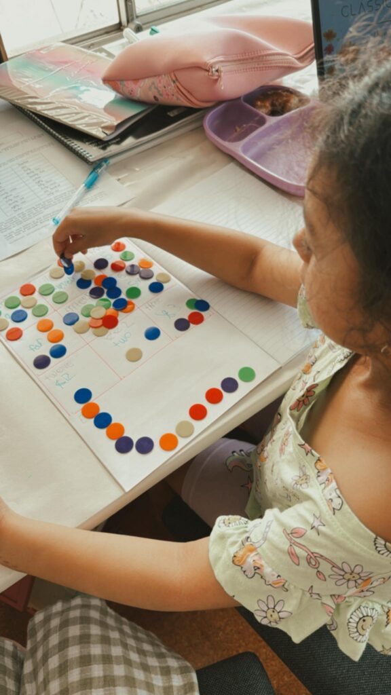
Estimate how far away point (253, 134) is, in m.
0.894
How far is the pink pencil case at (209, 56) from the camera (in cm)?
88.8
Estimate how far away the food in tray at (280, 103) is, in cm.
95.4
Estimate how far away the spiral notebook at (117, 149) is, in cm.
91.0
